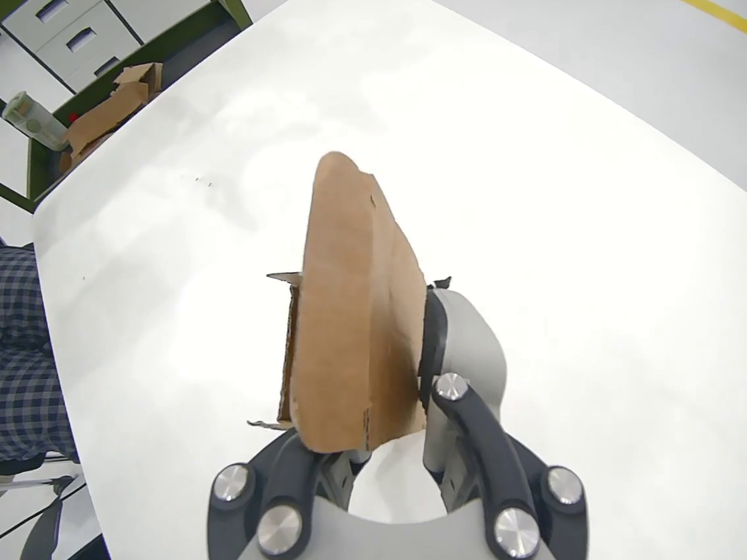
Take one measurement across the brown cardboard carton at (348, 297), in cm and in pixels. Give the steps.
Real size ≈ 7.6 cm
Edges: (343, 155), (355, 448)
Size in pixels = √((355 - 343)² + (448 - 155)²) = 293 px
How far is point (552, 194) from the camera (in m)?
0.260
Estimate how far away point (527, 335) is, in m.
0.230
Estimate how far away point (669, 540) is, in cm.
17.5
